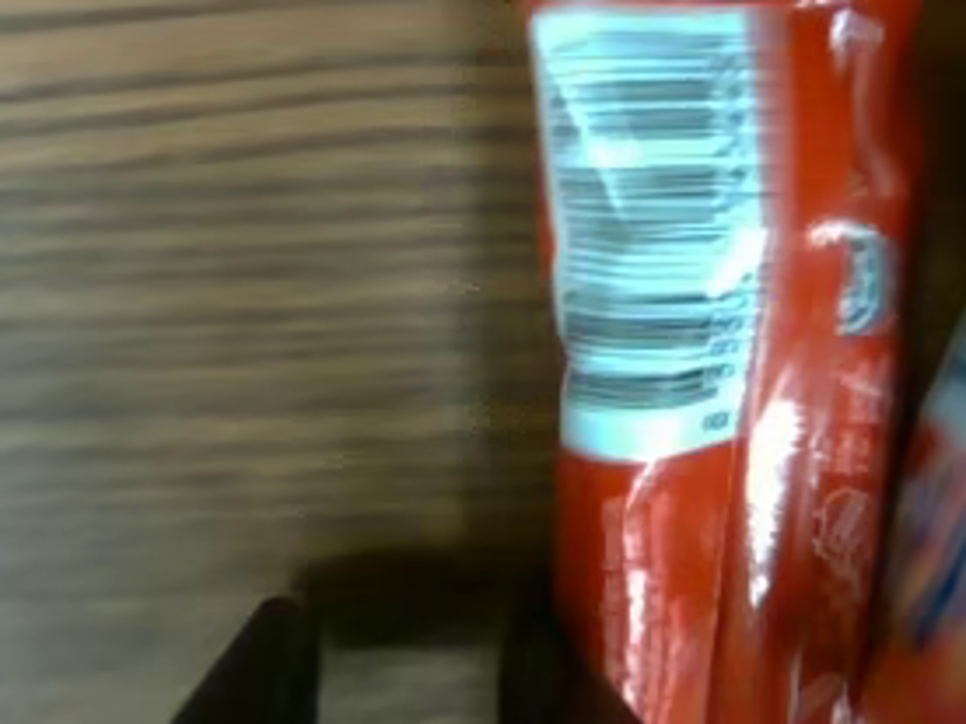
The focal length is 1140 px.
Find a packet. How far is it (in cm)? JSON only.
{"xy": [719, 8], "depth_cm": 7.4}
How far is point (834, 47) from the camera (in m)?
0.076
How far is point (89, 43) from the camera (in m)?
0.082
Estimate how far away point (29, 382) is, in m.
0.089
